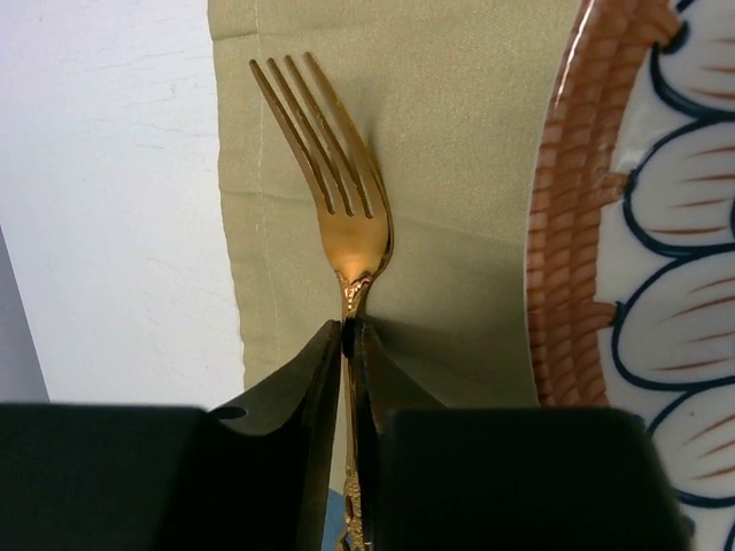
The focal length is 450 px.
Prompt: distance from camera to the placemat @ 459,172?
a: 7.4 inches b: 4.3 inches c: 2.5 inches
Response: b

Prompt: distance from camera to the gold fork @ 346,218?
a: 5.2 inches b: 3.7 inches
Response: a

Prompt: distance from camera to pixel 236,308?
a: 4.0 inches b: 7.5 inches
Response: b

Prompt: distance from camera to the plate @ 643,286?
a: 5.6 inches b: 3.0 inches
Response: b

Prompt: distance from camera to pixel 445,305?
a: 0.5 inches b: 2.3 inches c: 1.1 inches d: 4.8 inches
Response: d

